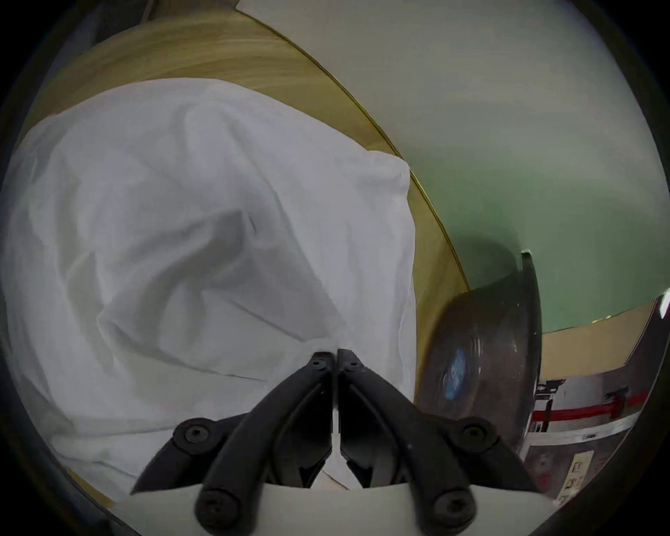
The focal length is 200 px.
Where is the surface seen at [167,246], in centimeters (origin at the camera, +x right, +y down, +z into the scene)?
(-10.2, -1.3, 9.2)

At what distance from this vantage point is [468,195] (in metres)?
0.27

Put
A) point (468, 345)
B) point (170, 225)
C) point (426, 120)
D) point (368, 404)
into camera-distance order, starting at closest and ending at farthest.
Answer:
point (368, 404) < point (170, 225) < point (468, 345) < point (426, 120)

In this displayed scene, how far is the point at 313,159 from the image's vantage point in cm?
16.4

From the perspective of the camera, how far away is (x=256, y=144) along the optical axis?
132mm

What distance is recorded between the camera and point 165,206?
0.09 metres

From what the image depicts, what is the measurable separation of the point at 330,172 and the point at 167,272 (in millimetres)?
156

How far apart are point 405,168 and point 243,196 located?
8.96 inches

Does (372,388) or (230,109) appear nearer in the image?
(372,388)

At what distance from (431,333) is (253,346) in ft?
0.77

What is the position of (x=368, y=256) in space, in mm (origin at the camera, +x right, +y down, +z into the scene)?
(29, -11, 173)

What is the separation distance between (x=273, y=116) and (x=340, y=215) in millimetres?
120

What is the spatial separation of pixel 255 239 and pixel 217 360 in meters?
0.08

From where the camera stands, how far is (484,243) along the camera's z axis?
0.29m

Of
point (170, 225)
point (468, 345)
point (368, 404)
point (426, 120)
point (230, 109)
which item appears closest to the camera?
point (368, 404)

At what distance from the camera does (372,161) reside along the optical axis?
21.2 centimetres

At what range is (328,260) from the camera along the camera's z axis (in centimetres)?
14.6

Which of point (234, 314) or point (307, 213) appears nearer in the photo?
point (234, 314)

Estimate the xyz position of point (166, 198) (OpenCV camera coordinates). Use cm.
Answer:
(-11.1, -4.6, 9.4)

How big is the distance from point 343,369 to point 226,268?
9.2cm

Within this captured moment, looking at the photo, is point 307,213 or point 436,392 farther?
point 436,392

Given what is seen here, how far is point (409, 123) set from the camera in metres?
0.25

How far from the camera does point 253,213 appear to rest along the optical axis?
120 mm
